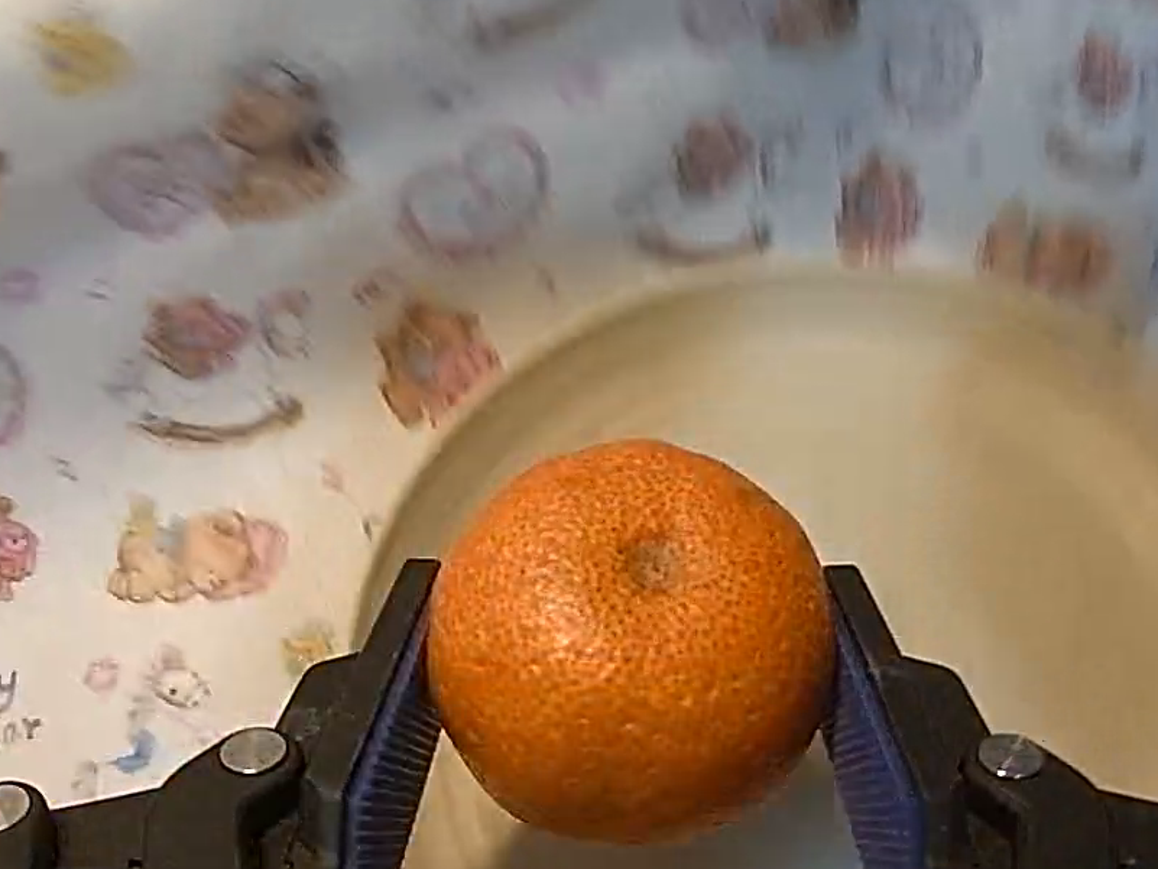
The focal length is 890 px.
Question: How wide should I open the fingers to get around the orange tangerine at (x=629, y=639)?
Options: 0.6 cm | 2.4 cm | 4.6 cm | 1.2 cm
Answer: 4.6 cm

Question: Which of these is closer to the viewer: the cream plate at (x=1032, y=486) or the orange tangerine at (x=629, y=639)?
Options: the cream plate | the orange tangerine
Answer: the orange tangerine

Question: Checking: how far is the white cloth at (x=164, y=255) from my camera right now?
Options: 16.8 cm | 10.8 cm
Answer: 16.8 cm

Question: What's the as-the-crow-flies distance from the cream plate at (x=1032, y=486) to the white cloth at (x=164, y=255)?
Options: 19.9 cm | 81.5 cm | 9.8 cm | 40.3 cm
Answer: 19.9 cm

